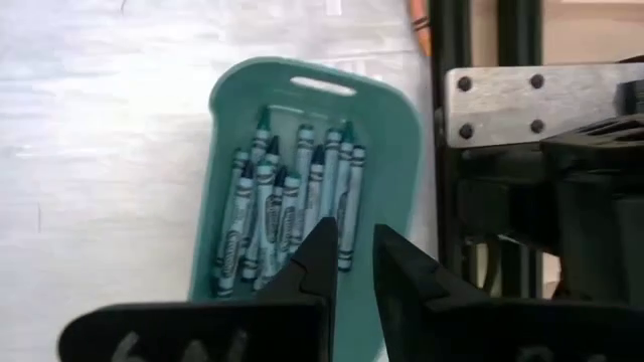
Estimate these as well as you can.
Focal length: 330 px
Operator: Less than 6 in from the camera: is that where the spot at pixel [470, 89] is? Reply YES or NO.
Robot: NO
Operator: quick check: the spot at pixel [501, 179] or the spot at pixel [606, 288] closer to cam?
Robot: the spot at pixel [606, 288]
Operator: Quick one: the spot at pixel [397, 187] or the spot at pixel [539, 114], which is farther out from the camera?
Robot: the spot at pixel [539, 114]
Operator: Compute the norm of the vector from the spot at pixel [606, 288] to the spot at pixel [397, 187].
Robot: about 4 in
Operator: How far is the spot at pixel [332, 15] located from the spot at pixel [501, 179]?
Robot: about 6 in
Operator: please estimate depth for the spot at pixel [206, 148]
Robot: about 8 in
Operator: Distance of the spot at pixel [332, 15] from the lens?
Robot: about 8 in
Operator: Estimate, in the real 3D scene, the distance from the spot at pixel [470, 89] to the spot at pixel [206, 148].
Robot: about 7 in
